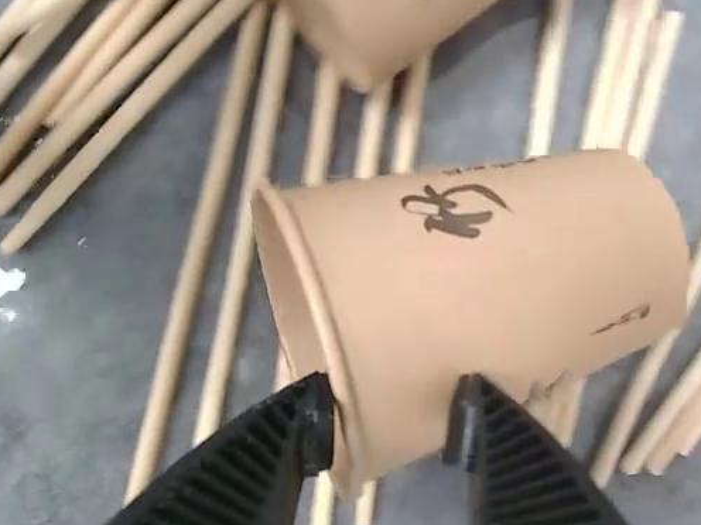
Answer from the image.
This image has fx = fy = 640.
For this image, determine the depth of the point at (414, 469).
That's 193 mm.

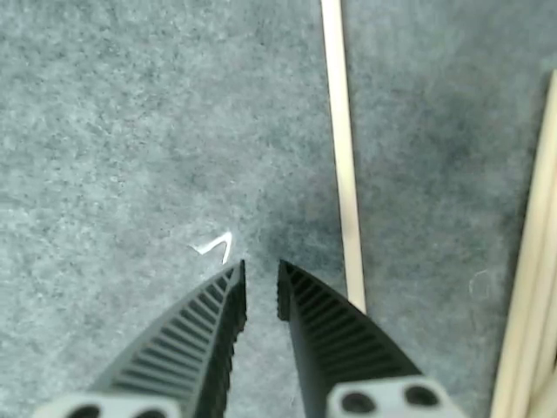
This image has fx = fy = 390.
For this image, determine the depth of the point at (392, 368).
That's 80 mm.

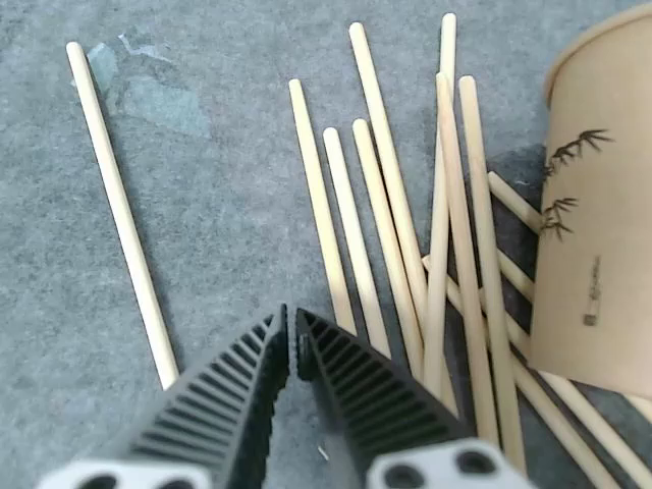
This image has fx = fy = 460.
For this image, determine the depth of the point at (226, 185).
That's 165 mm.

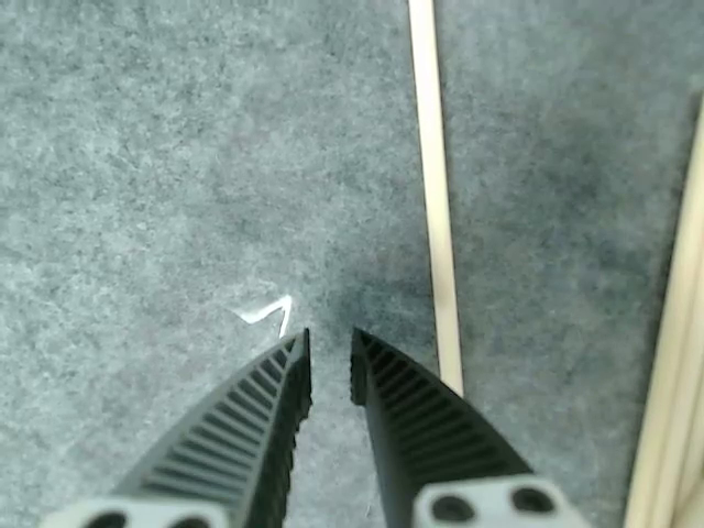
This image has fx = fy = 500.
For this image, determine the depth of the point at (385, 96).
That's 126 mm.

